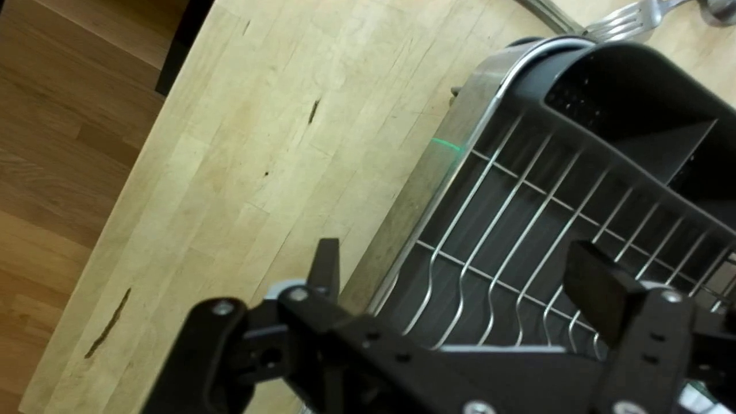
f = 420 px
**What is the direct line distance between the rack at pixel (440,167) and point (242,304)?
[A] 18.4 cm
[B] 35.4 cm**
[A] 18.4 cm

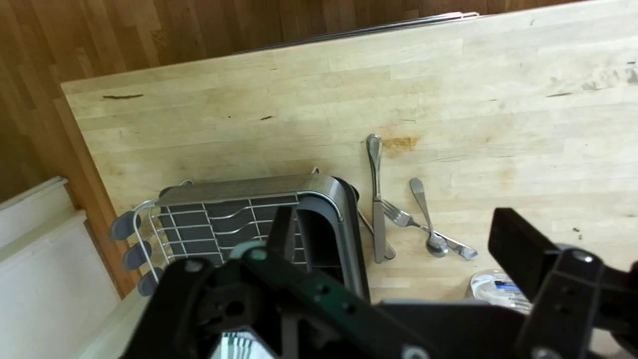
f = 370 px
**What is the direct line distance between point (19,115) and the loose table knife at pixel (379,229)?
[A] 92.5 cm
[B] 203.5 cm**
[B] 203.5 cm

